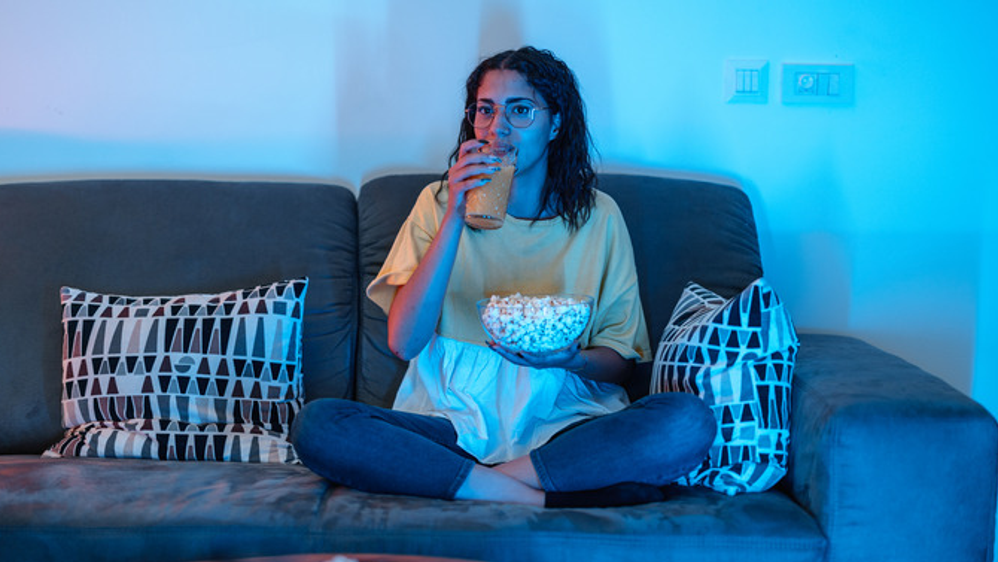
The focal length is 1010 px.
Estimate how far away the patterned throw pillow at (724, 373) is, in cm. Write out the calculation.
Edge pixels: (759, 278), (740, 494)
Real span ≈ 36.6 cm
Apparent span = √((759 - 740)² + (494 - 278)²) = 217 px
Distance from the camera = focal length · real span / apparent span = 1010 · 36.6 / 217 = 170.4 cm
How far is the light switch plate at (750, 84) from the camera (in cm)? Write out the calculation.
Edge pixels: (747, 59), (747, 104)
Real span ≈ 10.5 cm
Apparent span = 104 - 59 = 45 px
Distance from the camera = focal length · real span / apparent span = 1010 · 10.5 / 45 = 235.7 cm
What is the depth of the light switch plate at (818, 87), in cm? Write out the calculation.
Edge pixels: (781, 84), (854, 85)
Real span ≈ 17.1 cm
Apparent span = √((854 - 781)² + (85 - 84)²) = 73 px
Distance from the camera = focal length · real span / apparent span = 1010 · 17.1 / 73 = 236.6 cm
